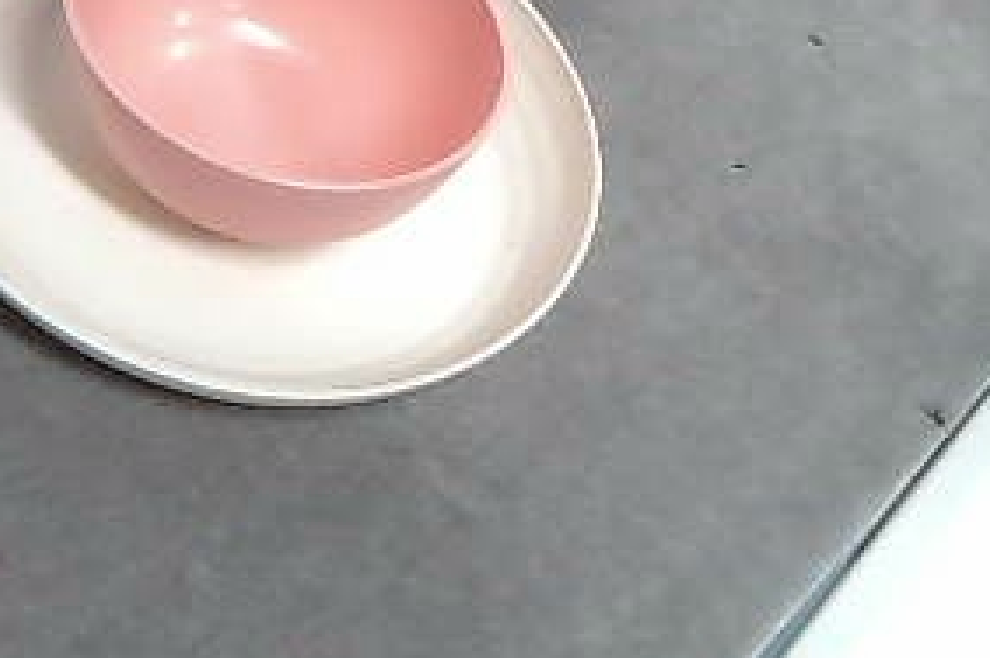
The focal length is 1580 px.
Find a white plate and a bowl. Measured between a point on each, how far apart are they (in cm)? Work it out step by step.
White plate: pixel (369, 316), depth ≈ 44.4 cm
Bowl: pixel (292, 50), depth ≈ 48.5 cm
Difference in the image plane ≈ 8.6 cm
Depth difference = 48.5 − 44.4 = 4.1 cm
Distance = √(difference in the image plane² + depth difference²) = √(8.6² + 4.1²) = 9.5 cm
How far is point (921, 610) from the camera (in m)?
0.457
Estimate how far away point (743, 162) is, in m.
0.541
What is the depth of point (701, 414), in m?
0.472
